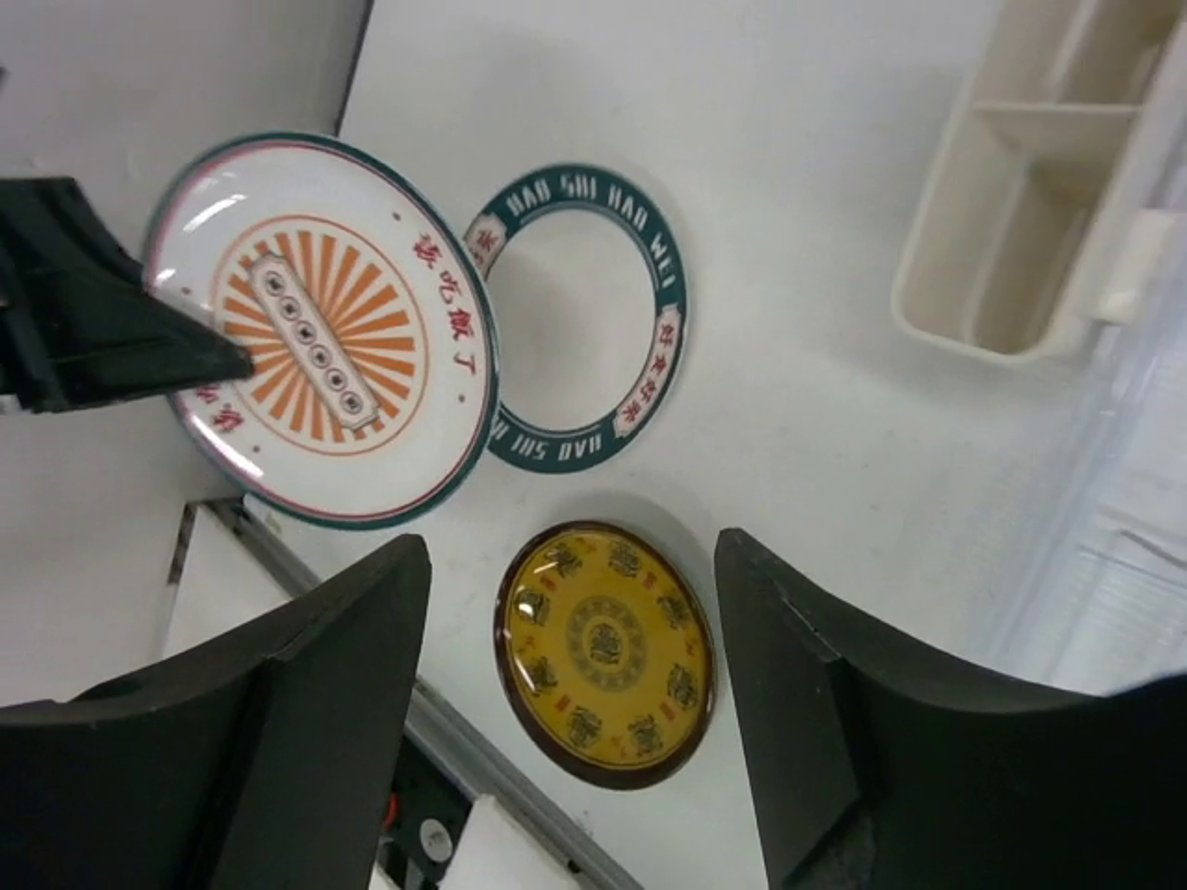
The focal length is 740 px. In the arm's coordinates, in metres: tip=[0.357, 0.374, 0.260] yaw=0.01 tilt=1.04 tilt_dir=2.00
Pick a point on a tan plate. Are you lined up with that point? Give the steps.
Tan plate: pixel (603, 644)
Going straight down, the gripper lands at: (874, 500)
Offset right in the picture: about -0.147 m
Offset up in the picture: about -0.082 m
Picture right, in the arm's axes = (cos(yaw), sin(yaw)) = (cos(0.01), sin(0.01)) = (1.000, 0.010)
Picture up, in the arm's axes = (-sin(yaw), cos(yaw)) = (-0.010, 1.000)
Move = offset right * picture right + offset up * picture up = -0.147 * (1.000, 0.010) + (-0.082) * (-0.010, 1.000) = (-0.146, -0.083) m
New position = tip + move = (0.357, 0.374) + (-0.146, -0.083) = (0.211, 0.291) m
Distance to move = sqrt((-0.146)^2 + (-0.083)^2) = 0.168 m
Lined up (within 0.02 m)? 0.168 >= 0.02, so no
